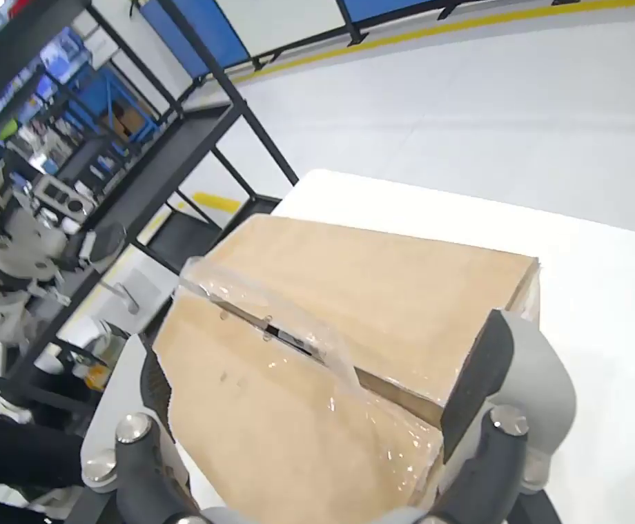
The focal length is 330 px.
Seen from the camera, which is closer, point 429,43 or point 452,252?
point 452,252

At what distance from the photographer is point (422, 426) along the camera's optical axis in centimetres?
17.0

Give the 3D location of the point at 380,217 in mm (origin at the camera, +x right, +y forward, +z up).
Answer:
(99, 546, 65)

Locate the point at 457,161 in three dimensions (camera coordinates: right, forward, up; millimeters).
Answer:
(587, 1438, 415)

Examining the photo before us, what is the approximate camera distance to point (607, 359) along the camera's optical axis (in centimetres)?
28.1

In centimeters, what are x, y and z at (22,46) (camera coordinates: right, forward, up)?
(-52.3, 60.4, 38.3)

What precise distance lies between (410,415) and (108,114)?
3972mm

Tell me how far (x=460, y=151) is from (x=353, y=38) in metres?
1.766

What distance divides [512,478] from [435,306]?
0.153 m

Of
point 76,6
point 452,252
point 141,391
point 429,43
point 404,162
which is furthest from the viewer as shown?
point 429,43

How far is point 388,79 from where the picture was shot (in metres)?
2.138

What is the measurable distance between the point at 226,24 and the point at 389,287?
397.6cm

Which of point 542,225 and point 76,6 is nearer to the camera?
point 542,225

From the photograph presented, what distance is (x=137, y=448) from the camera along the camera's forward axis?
0.231 ft

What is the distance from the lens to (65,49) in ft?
9.472

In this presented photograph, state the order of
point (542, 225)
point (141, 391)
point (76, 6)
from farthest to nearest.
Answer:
point (76, 6)
point (542, 225)
point (141, 391)

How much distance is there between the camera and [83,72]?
3.099m

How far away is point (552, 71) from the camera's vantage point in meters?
1.455

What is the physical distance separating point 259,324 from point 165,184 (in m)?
0.570

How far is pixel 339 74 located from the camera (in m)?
2.548

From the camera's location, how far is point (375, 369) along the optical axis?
0.194 metres

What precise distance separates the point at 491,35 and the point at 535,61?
42.5 cm

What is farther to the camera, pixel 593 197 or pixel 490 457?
pixel 593 197
